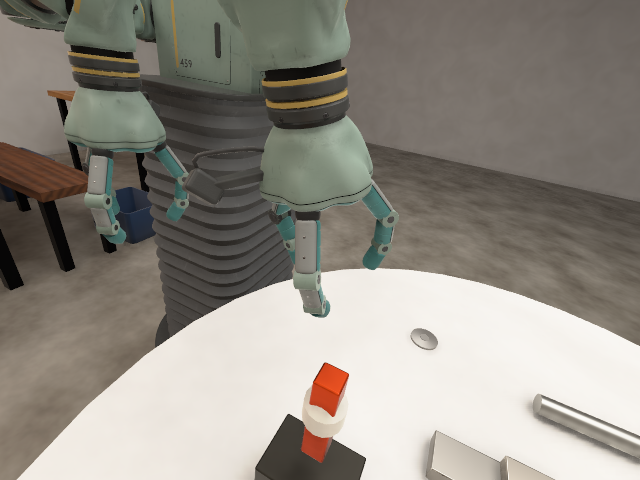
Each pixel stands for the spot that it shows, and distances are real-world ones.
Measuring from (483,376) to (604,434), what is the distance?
15.1 centimetres

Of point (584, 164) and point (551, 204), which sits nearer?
point (551, 204)

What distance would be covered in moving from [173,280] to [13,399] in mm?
808

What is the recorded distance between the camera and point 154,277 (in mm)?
1733

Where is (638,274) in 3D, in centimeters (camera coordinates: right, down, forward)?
(268.8, 29.1, 256.1)

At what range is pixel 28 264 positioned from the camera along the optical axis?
1.692 metres

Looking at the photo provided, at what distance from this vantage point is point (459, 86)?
5.243 metres

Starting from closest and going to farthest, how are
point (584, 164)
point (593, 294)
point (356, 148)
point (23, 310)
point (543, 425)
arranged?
point (356, 148)
point (543, 425)
point (23, 310)
point (593, 294)
point (584, 164)

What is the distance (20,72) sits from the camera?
2850 millimetres

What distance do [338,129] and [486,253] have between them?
2.715 metres

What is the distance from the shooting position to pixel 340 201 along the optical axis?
0.221 meters

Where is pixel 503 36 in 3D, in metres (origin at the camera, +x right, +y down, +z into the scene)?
(2.871, -3.184, 4.748)

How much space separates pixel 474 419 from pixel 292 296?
35.6 centimetres

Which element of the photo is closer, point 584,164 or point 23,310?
point 23,310

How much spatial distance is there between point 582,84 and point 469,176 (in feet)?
6.807

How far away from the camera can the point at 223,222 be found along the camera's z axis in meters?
0.715

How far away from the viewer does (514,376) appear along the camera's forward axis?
503 mm

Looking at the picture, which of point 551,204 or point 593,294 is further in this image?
point 551,204

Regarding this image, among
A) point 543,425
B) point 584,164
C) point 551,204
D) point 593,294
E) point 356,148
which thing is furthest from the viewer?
point 584,164

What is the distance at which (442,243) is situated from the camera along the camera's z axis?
2598 millimetres

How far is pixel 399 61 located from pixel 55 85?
16.579ft

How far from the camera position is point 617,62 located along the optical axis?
4.332 m

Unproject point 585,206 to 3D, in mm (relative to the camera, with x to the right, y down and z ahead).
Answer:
(3663, -462, 4186)
